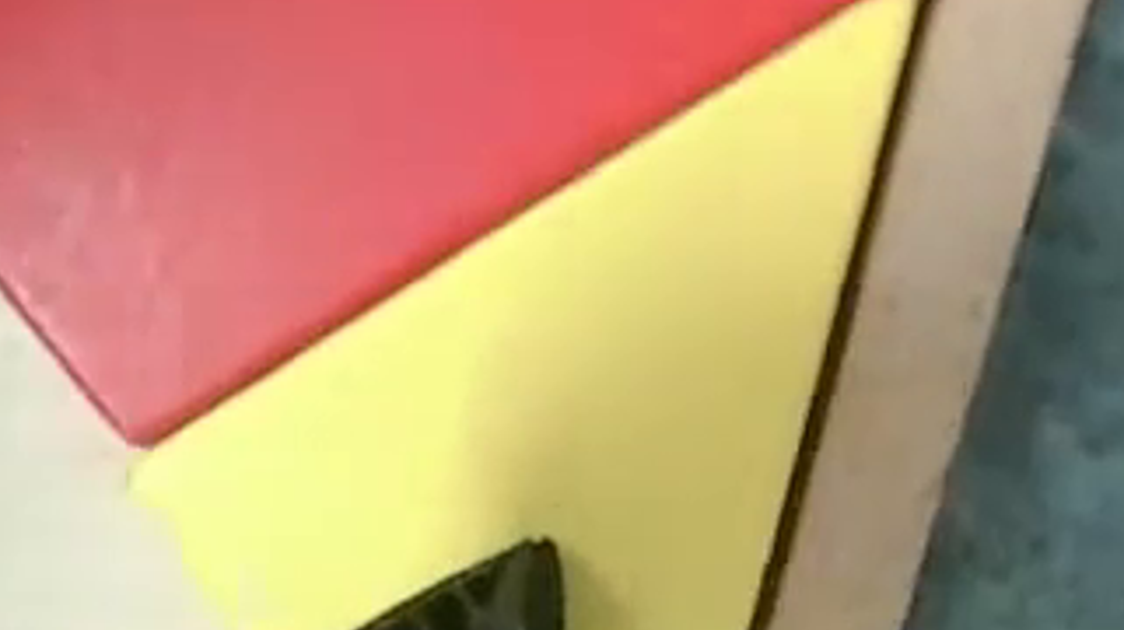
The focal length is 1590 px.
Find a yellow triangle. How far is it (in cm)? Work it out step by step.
Location: (597, 383)
Opposite edges: (254, 387), (774, 528)
Span in pixels = sqrt((774 - 254)^2 + (528 - 387)^2) = 539 px
Actual span ≈ 4.3 cm
Distance = focal length * actual span / span in pixels = 1590 * 4.3 / 539 = 12.7 cm
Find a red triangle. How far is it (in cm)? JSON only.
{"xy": [222, 43], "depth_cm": 11.9}
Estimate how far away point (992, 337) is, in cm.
12.5
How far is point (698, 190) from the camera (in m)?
0.12
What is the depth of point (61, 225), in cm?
12.4
